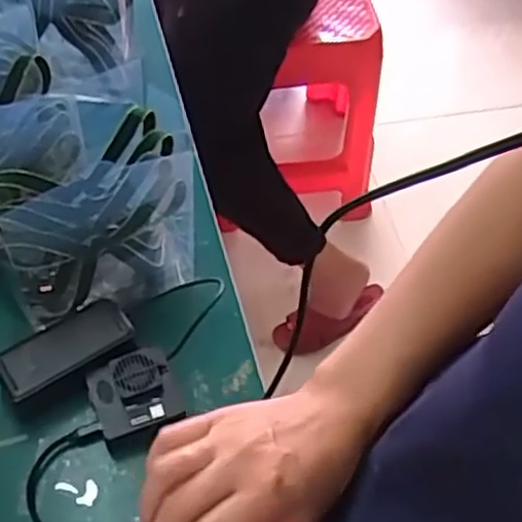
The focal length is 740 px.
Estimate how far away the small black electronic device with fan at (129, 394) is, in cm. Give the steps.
Endpoints: (91, 406), (174, 378)
True size ≈ 8.0 cm
Size in pixels = √((174 − 91)² + (406 − 378)²) = 88 px
Depth = focal length × true size ÷ size in pixels = 740 × 8.0 ÷ 88 = 67.3 cm
